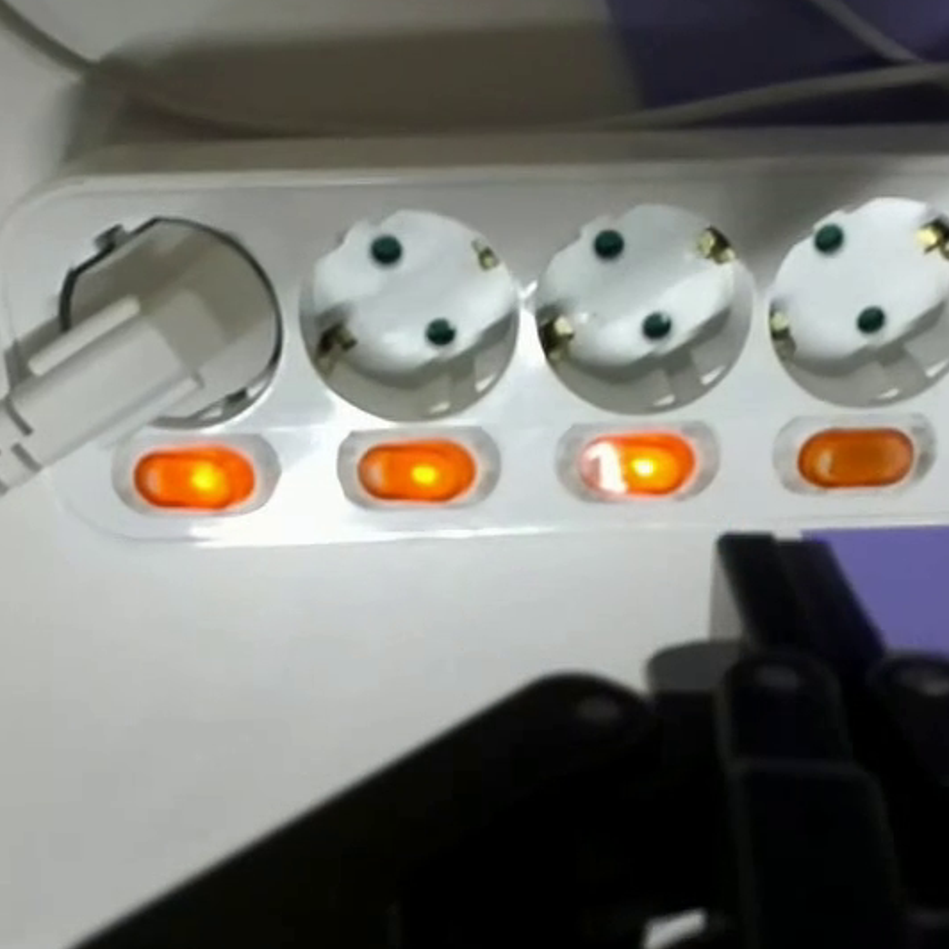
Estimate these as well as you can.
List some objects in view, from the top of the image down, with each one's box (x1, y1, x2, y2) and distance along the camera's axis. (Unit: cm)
white power plug: [533, 205, 742, 410], 25.2 cm
white power plug: [303, 210, 517, 414], 25.1 cm
white power plug: [18, 218, 284, 426], 21.8 cm

